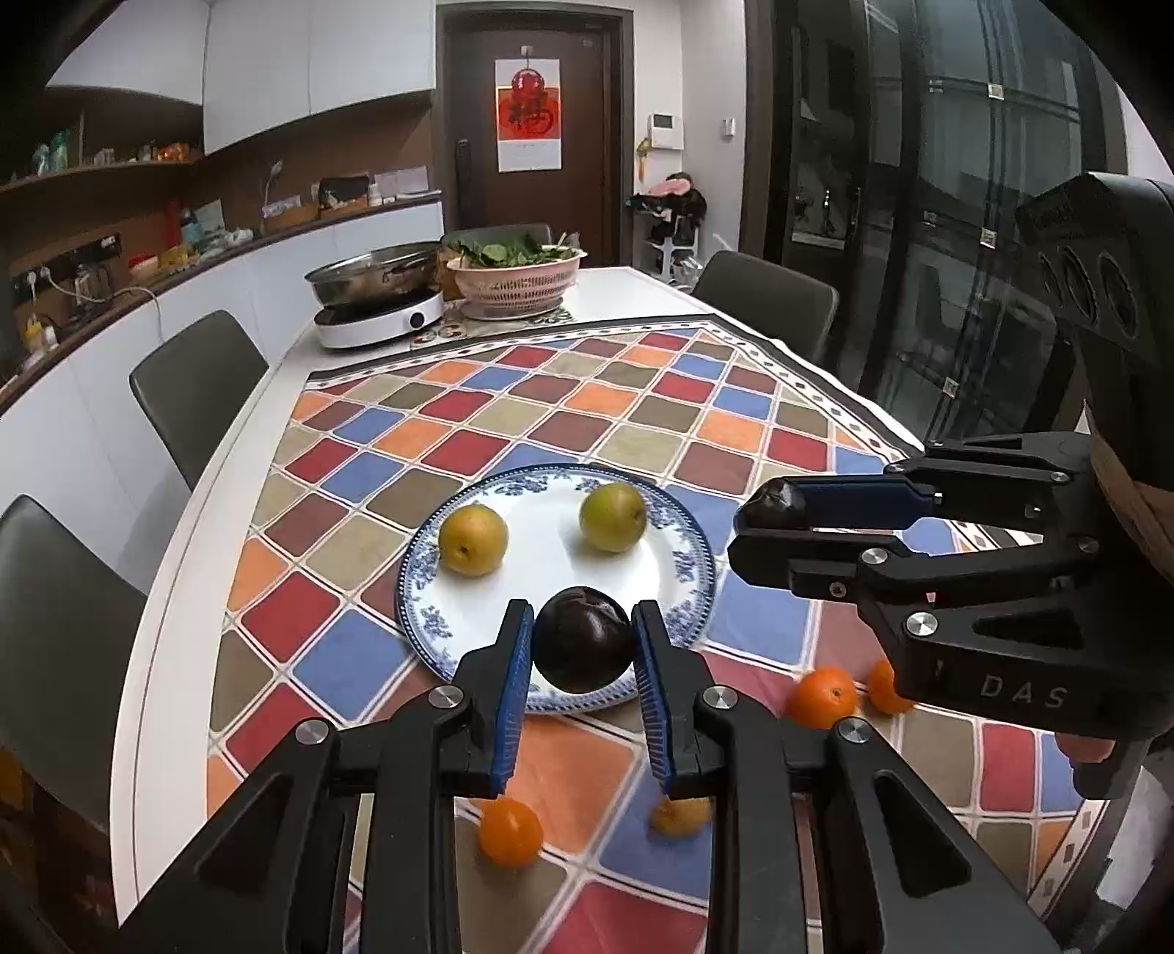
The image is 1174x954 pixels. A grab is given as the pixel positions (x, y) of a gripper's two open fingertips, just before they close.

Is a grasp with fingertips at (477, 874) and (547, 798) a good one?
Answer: Yes

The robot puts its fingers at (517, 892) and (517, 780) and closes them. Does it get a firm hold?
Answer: Yes

